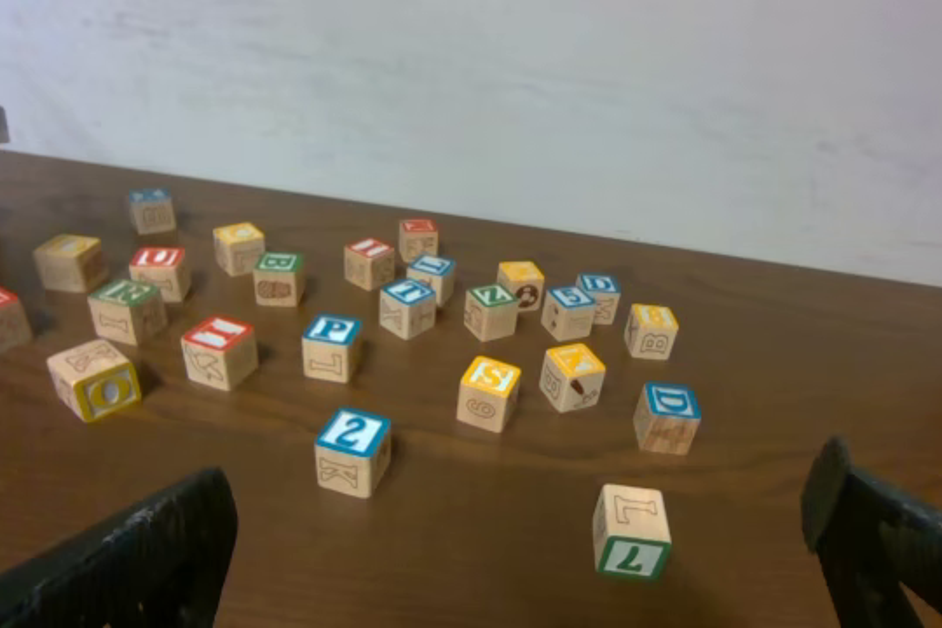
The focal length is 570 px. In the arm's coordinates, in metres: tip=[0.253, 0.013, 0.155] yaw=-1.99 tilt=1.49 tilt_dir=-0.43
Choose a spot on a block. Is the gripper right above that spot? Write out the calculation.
Block: at (354, 436)
Where the gripper would land: below the image
Gap right in the image ≈ -0.067 m
Gap up in the image ≈ 0.151 m
Image right, in the arm's axes = (cos(yaw), sin(yaw)) = (cos(-1.99), sin(-1.99)) = (-0.407, -0.913)
Image up, in the arm's axes = (-sin(yaw), cos(yaw)) = (0.913, -0.407)
Move = gap right * image right + gap up * image up = -0.067 * (-0.407, -0.913) + 0.151 * (0.913, -0.407) = (0.165, 0.000) m
New position = tip + move = (0.253, 0.013) + (0.165, 0.000) = (0.418, 0.013) m
Length of the move = sqrt(0.165^2 + 0.000^2) = 0.165 m
Lined up (within 0.02 m)? 0.165 >= 0.02, so no
